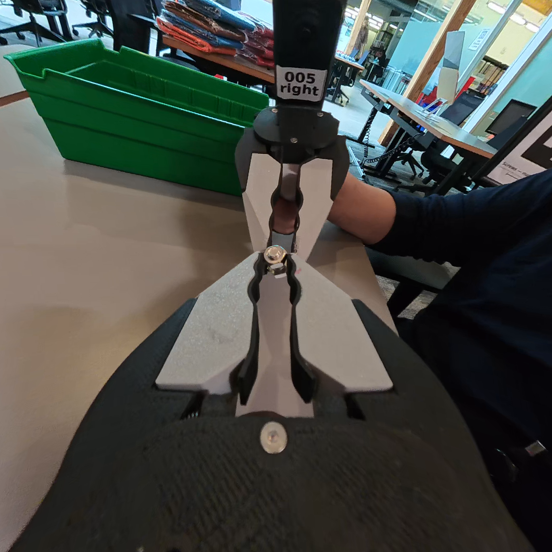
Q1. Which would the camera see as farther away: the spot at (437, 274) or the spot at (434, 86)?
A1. The spot at (434, 86), I'd say.

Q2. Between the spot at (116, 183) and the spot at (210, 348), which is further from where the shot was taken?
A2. the spot at (116, 183)

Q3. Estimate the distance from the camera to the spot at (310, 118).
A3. Maybe 7.9 in.

